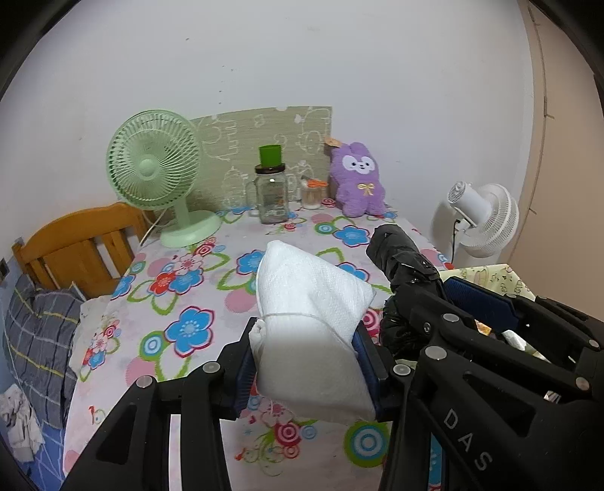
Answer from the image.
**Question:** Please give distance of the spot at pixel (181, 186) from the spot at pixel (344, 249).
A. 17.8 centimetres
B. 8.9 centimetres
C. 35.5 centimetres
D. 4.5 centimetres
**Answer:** C

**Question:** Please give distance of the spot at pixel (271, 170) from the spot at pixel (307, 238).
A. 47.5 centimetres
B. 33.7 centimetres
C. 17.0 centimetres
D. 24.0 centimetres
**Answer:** C

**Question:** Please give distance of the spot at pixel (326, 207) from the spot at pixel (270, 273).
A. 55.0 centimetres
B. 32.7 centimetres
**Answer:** A

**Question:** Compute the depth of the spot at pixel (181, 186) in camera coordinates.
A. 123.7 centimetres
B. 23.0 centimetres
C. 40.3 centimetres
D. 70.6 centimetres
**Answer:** C

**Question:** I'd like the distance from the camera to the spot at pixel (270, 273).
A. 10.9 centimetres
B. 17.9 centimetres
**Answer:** A

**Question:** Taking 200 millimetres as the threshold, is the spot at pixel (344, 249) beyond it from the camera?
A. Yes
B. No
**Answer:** A

